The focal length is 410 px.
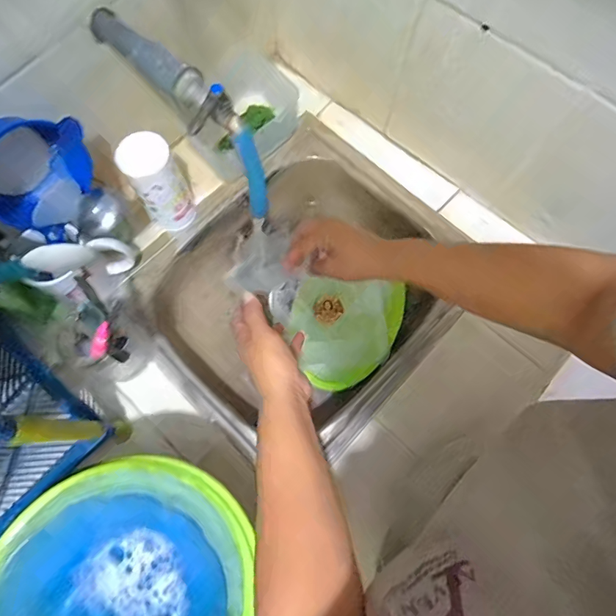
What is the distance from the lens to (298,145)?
0.66 meters

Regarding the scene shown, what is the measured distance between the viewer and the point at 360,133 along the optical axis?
0.67 m

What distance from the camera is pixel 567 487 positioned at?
0.829 ft

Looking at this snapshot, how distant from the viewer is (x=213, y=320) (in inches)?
27.47

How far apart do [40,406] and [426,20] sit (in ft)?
1.96

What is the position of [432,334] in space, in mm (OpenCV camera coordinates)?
(170, 36, 567)

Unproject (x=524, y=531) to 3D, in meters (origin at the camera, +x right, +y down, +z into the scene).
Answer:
(0.132, 0.136, 0.254)

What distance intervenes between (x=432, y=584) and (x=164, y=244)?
0.52 metres

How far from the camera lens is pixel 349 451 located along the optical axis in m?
0.52

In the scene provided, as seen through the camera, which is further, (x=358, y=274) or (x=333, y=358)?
(x=333, y=358)

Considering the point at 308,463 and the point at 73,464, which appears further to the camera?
the point at 73,464

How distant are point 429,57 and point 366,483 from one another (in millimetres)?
527

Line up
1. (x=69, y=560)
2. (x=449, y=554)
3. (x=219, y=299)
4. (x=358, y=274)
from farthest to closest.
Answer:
(x=219, y=299) → (x=358, y=274) → (x=69, y=560) → (x=449, y=554)

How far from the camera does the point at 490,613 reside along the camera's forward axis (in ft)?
0.74

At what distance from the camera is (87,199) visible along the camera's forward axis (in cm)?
49.2

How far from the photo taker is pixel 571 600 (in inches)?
8.00

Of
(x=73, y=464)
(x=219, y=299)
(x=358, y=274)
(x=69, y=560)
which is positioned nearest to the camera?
(x=69, y=560)

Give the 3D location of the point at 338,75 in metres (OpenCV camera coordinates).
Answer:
(0.047, -0.352, 0.626)

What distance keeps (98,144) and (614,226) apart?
652 millimetres

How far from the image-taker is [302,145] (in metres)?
0.66

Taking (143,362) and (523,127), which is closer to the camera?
(523,127)

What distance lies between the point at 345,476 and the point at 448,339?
0.744ft

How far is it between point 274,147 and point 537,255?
44.9 cm
